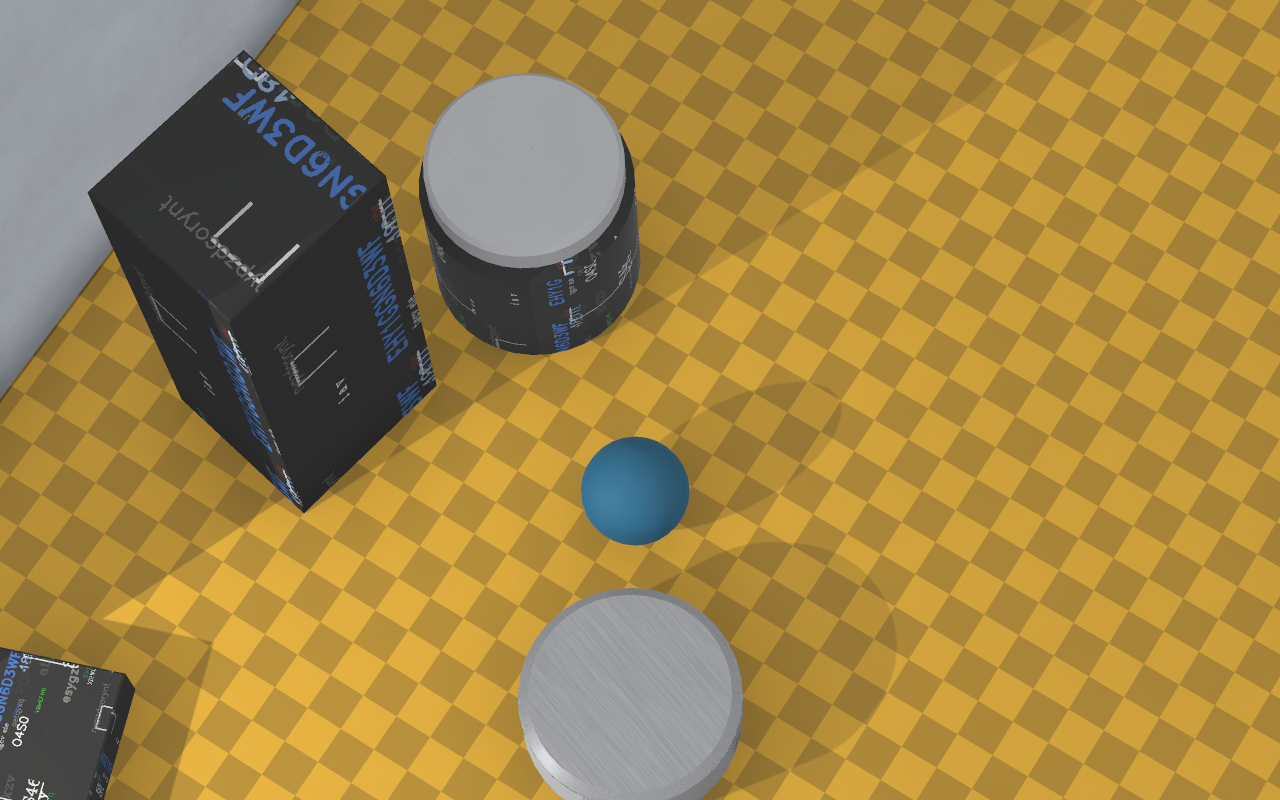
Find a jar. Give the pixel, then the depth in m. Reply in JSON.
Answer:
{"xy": [531, 213], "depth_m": 1.214}

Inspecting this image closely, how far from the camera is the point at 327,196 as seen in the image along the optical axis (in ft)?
3.627

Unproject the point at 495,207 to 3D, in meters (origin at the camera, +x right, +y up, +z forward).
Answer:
(-0.054, 0.073, 1.215)

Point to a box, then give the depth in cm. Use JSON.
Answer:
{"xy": [270, 278], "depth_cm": 109.5}

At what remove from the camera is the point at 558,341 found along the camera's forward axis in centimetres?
128.4

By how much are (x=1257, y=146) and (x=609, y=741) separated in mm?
371

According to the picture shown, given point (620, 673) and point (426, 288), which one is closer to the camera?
point (620, 673)

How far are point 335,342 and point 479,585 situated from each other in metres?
0.138

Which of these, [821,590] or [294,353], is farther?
[821,590]

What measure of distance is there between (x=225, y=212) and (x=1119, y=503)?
386 mm

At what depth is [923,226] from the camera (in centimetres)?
131.6

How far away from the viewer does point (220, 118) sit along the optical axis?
1117 millimetres

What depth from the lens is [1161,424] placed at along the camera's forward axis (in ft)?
4.209

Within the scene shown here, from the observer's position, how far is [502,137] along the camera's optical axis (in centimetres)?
122.5

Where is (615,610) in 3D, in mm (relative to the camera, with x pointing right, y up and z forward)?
(-9, -80, 1225)

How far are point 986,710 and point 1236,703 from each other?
9.6cm

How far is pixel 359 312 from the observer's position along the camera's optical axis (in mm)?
1177

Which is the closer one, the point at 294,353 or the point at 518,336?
the point at 294,353

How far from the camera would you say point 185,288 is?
1.105 m
